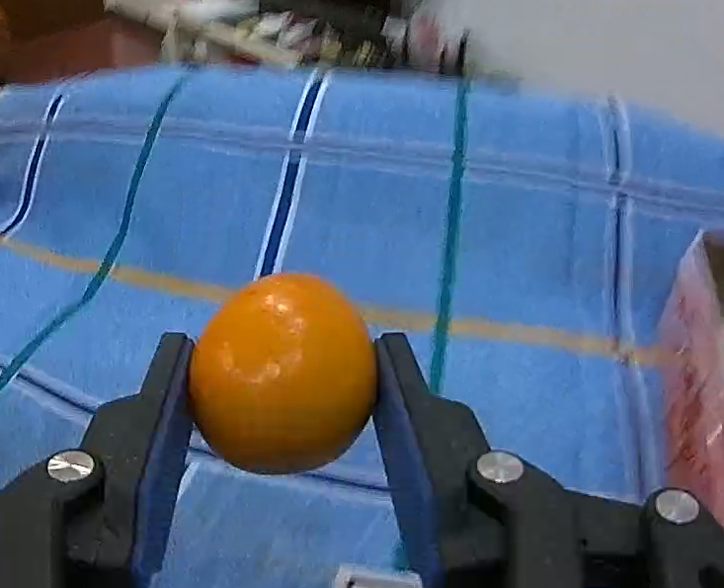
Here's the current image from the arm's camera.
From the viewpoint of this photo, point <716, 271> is 9.1 inches away.
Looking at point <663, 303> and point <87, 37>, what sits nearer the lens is point <663, 303>.
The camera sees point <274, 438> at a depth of 4.0 inches.
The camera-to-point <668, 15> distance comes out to 43.0 inches.
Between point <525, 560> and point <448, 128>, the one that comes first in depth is point <525, 560>.
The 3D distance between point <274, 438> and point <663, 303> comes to 8.5 inches.
